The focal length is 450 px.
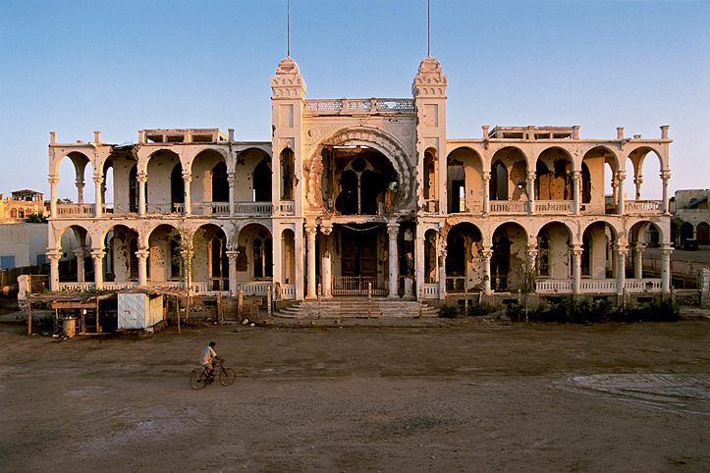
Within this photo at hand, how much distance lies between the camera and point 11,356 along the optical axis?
16094 mm

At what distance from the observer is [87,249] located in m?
28.0

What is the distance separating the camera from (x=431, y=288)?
24.2 m

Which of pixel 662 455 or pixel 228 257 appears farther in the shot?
pixel 228 257

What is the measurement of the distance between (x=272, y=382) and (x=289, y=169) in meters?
15.1

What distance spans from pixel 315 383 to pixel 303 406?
194cm

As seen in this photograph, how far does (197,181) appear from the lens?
27.1m

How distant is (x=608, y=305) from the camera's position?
21.9 m

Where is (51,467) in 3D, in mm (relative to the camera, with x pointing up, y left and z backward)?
(-4202, 5513, -8250)

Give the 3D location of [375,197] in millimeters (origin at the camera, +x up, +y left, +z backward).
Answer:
(2360, -1255, -27625)

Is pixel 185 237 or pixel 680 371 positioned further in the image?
pixel 185 237

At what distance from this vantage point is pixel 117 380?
13383 millimetres

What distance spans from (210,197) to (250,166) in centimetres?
306

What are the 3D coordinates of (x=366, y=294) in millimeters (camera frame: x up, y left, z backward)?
(-3241, -654, -25188)

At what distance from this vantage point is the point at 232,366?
14797 millimetres

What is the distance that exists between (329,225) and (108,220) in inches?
496

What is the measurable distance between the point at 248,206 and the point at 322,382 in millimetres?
14739

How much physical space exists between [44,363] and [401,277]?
16.8 metres

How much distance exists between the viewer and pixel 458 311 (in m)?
22.9

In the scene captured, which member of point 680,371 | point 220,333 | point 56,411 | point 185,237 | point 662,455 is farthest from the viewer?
point 185,237

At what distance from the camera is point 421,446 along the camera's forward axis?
354 inches

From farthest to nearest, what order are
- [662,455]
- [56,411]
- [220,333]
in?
[220,333] → [56,411] → [662,455]

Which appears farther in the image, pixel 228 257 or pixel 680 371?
pixel 228 257
